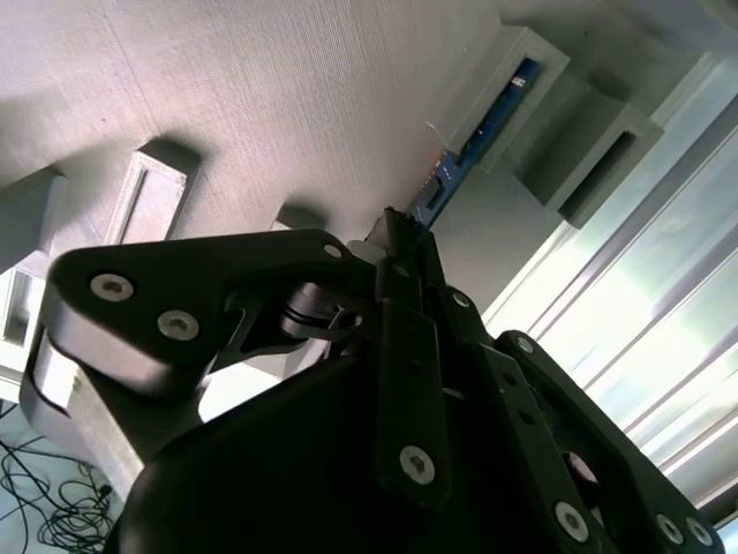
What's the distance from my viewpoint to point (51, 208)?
roughly 156 millimeters
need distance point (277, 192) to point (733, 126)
roughly 155 millimeters
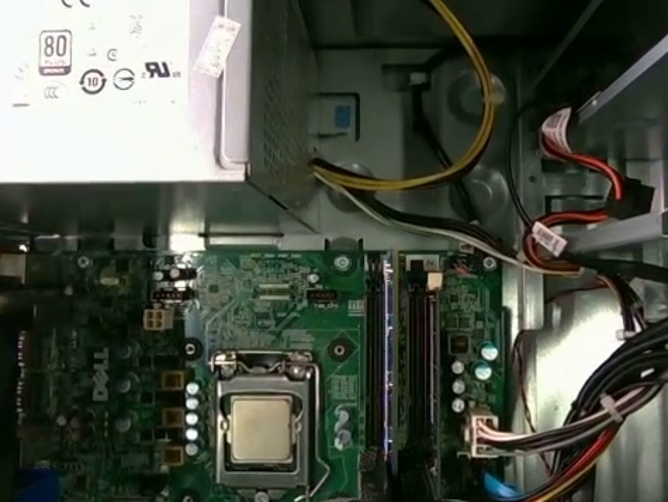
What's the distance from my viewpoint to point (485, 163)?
roughly 286 millimeters
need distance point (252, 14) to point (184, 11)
roughly 17 millimeters
